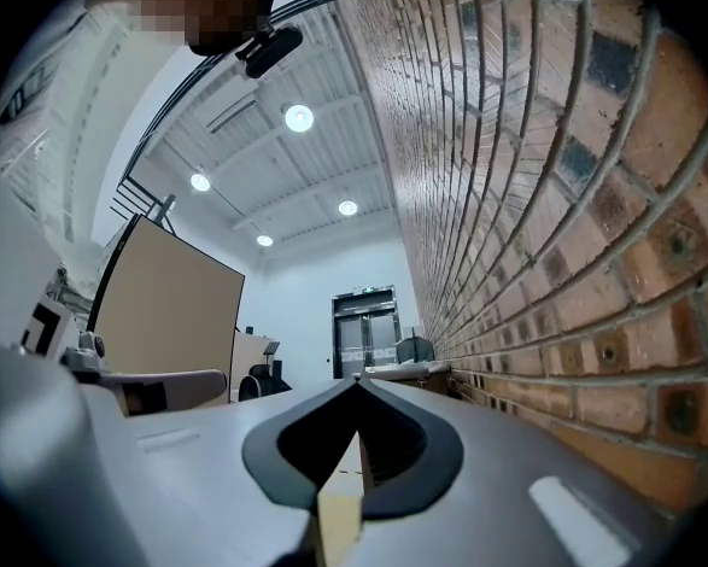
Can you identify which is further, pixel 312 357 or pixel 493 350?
pixel 312 357

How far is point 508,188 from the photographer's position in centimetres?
22.8

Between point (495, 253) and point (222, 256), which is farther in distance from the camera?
point (222, 256)

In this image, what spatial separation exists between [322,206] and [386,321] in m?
4.115

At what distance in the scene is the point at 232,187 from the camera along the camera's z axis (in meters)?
4.537

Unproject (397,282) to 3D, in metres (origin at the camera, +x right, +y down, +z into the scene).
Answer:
(1.228, -0.022, 5.051)

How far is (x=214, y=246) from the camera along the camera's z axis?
488.8 centimetres

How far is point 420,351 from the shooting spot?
1.972 metres

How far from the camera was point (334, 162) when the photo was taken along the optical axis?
440.2 centimetres

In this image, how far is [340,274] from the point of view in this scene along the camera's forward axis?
224.23 inches

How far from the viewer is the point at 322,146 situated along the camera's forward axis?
3974mm

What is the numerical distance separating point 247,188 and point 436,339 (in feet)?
19.854

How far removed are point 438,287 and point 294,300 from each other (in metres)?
5.332

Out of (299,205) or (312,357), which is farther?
(299,205)

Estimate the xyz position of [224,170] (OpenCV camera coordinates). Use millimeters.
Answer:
(-3573, -3119, 4017)

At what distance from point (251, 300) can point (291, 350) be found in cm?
228.1

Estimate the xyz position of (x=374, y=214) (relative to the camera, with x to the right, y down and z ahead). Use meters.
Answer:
(0.715, -2.481, 6.248)

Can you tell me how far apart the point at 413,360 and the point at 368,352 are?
289.7 centimetres

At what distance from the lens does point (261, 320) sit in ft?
19.315

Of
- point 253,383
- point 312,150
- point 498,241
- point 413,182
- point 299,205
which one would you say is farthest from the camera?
point 299,205

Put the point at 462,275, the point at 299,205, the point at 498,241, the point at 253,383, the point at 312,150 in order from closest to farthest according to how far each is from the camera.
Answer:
the point at 498,241 < the point at 462,275 < the point at 253,383 < the point at 312,150 < the point at 299,205

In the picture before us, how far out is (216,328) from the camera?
1.098 metres

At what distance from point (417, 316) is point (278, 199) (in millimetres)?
5384
